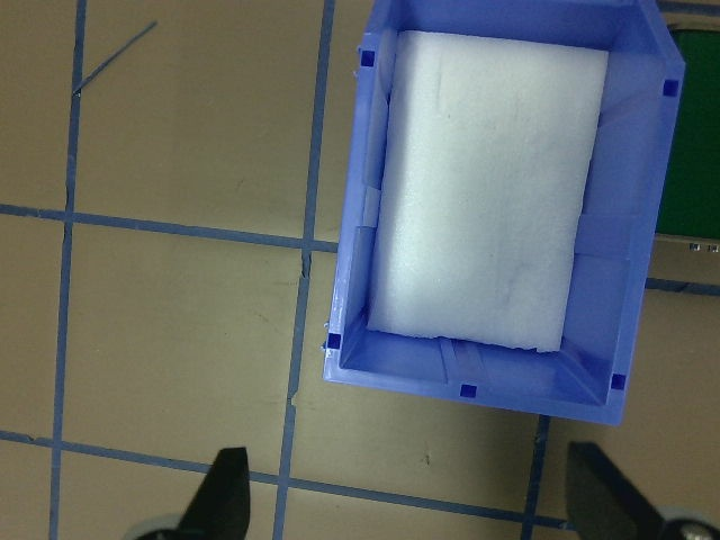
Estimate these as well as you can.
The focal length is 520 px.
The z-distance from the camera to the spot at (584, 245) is 409 mm.
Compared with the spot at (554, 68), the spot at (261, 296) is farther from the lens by 73 mm.
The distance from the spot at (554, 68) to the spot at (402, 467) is 377 mm.
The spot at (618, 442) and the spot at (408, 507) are 203 mm apart.
